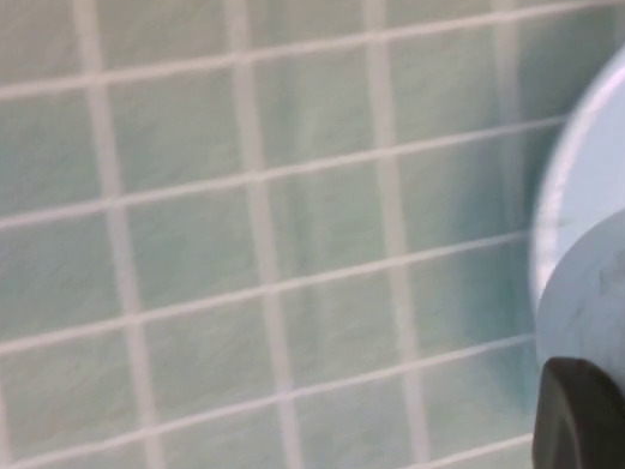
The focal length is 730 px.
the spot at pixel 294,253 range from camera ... 25.0 cm
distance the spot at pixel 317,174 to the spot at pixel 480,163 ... 5.9 cm
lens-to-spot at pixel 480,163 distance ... 25.9 cm
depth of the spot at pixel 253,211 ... 24.6 cm
